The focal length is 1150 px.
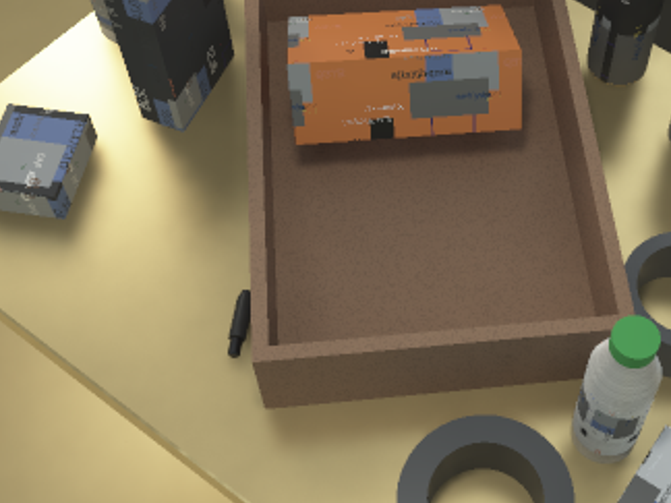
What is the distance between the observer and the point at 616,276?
2.577 feet

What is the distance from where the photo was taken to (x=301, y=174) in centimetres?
93.7

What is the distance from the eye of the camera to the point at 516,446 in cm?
75.4

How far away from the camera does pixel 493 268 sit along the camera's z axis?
0.879 meters

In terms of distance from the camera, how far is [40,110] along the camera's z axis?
3.121ft

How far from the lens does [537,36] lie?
3.286 ft

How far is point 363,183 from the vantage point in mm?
929
